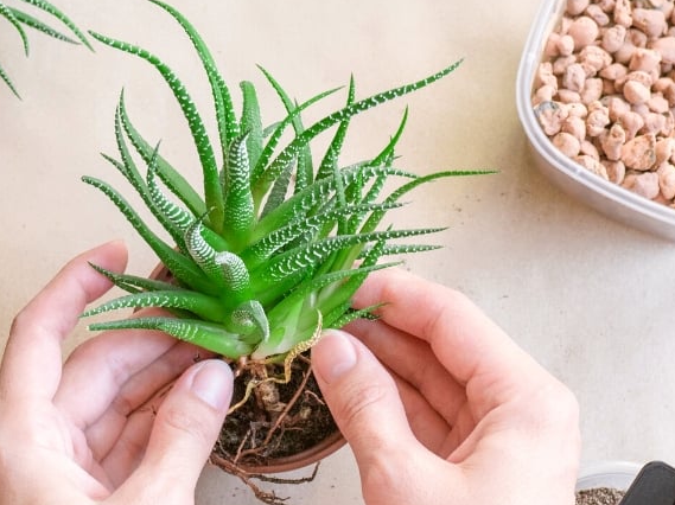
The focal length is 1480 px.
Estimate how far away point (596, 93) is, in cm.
66.0
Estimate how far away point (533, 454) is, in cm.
50.0
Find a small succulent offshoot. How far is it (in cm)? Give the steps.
Pixel: (258, 217)
Opposite edges: (89, 314), (457, 66)
Size in pixels = sqrt((457 - 89)^2 + (314 - 66)^2) = 444 px
Real size ≈ 15.4 cm
Distance = focal length * real size / size in pixels = 1480 * 15.4 / 444 = 51.3 cm
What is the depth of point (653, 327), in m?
0.67
